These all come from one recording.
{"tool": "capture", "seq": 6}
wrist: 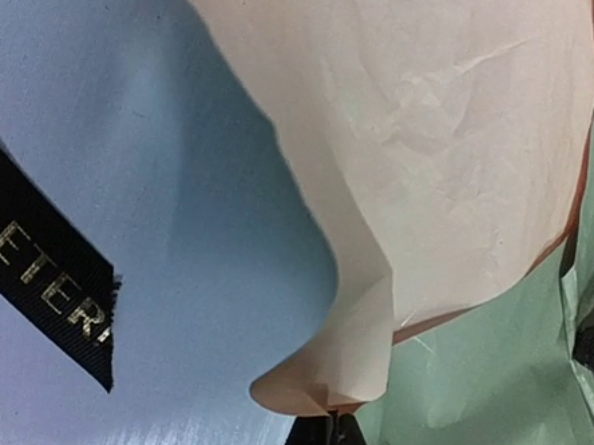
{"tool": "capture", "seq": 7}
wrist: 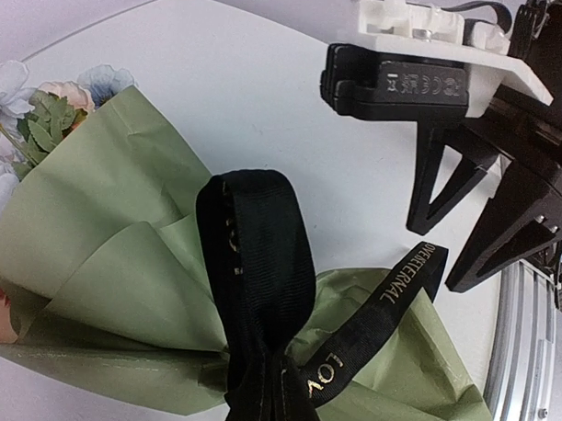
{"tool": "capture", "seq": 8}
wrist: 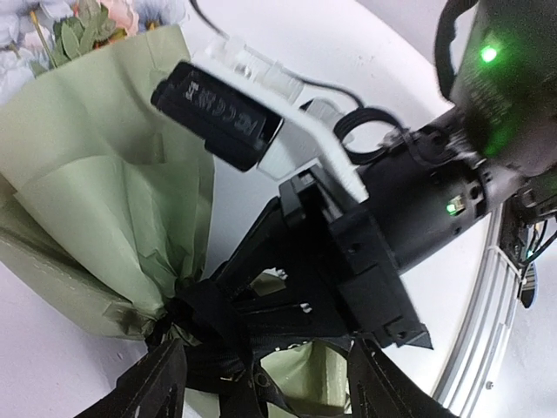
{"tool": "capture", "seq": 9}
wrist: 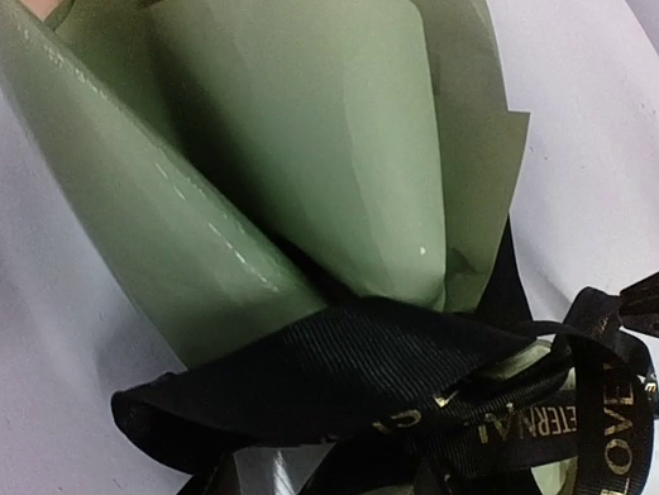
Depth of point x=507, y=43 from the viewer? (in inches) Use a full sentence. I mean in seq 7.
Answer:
Point x=507, y=43 lies at roughly 3.8 inches from the camera.
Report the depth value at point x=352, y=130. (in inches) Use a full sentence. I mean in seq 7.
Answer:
The estimated depth of point x=352, y=130 from the camera is 14.5 inches.
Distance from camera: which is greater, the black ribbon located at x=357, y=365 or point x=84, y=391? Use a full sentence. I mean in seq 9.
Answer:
From the camera's viewpoint, the farther of the black ribbon located at x=357, y=365 and point x=84, y=391 is point x=84, y=391.
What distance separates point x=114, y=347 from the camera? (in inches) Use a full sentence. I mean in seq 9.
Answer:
The estimated depth of point x=114, y=347 from the camera is 5.0 inches.
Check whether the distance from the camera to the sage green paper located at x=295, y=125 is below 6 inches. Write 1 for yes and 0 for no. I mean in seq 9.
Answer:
1
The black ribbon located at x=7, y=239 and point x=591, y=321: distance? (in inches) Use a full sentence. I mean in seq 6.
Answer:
A straight line from the black ribbon located at x=7, y=239 to point x=591, y=321 would be 9.0 inches long.
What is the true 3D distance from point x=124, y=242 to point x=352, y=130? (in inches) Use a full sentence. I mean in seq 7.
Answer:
Between point x=124, y=242 and point x=352, y=130, the distance is 11.9 inches.
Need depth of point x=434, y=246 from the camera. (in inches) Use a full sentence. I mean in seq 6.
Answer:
Relative to the camera, point x=434, y=246 sits at a depth of 5.5 inches.
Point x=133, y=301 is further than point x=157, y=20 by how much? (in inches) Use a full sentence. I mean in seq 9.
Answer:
The front-to-back separation from point x=157, y=20 back to point x=133, y=301 is 1.4 inches.
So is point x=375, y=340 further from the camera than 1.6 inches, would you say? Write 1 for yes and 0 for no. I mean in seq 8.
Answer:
1
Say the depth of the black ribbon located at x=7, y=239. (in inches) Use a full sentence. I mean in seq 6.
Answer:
The black ribbon located at x=7, y=239 is at a depth of 3.8 inches.
